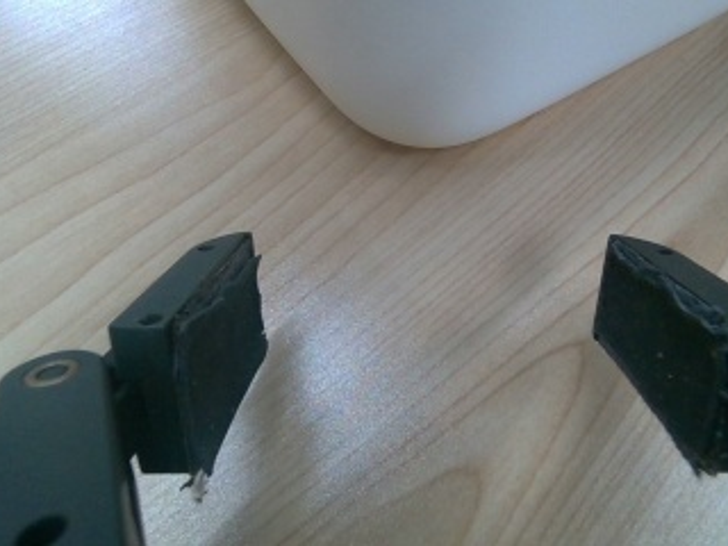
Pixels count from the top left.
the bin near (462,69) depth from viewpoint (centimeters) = 11
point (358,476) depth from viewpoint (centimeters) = 11
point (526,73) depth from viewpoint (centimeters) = 12
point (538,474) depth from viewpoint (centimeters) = 11
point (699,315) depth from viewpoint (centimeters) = 7
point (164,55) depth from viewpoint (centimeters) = 17
